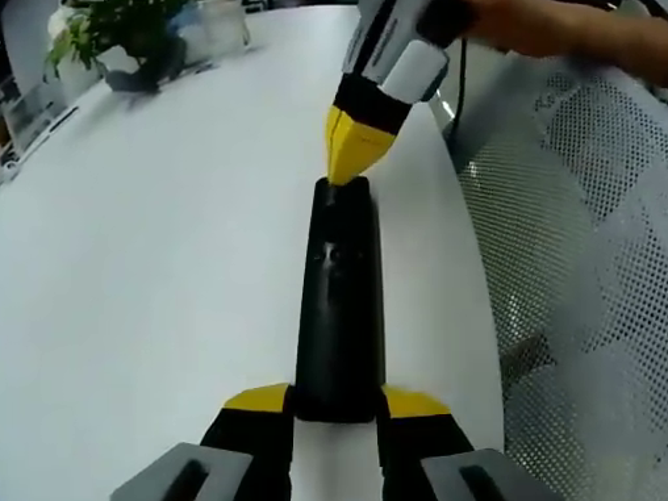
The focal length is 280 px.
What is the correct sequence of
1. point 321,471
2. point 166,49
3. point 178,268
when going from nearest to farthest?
point 321,471
point 178,268
point 166,49

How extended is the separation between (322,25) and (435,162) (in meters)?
0.64

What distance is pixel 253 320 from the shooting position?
14.8 cm

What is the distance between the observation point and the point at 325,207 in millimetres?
172

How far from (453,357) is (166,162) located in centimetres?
29.6

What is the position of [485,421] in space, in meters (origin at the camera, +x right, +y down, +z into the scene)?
(0.078, 0.089, 0.108)

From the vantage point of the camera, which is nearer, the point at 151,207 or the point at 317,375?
the point at 317,375

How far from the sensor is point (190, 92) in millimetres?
339

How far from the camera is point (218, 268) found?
0.548ft

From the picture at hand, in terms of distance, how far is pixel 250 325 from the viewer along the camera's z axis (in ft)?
0.48

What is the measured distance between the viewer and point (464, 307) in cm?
14.5

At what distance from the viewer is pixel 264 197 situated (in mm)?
199

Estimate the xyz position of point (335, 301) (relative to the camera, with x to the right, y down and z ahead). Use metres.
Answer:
(0.001, 0.026, 0.137)

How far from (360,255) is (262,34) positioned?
0.71 m

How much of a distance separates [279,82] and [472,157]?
273mm

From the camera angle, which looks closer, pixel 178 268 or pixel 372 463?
pixel 372 463

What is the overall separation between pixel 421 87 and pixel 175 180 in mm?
217

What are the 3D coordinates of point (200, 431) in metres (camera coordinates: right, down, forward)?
(-0.071, 0.096, 0.112)

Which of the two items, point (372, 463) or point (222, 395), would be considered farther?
point (222, 395)

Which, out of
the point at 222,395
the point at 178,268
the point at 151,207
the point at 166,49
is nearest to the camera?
the point at 222,395

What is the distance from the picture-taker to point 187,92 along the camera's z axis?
34.1 centimetres

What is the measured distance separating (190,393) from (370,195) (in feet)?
0.55

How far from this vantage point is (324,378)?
0.12 metres
